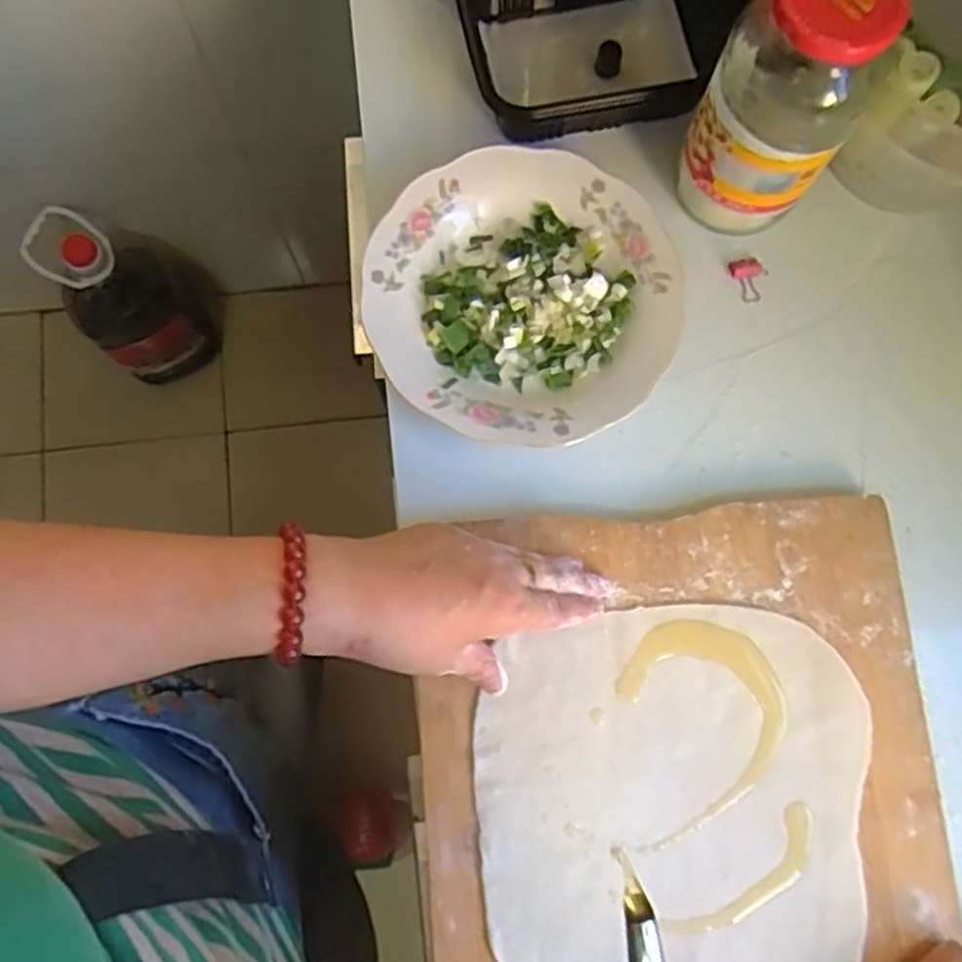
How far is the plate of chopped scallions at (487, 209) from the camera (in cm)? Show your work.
Endpoints: (360, 296), (682, 296)
Physical size ≈ 20.6 cm
Apparent size = 682 - 360 = 322 px
Focal length ≈ 780 px
Depth = focal length * physical size / apparent size = 780 * 20.6 / 322 = 49.9 cm
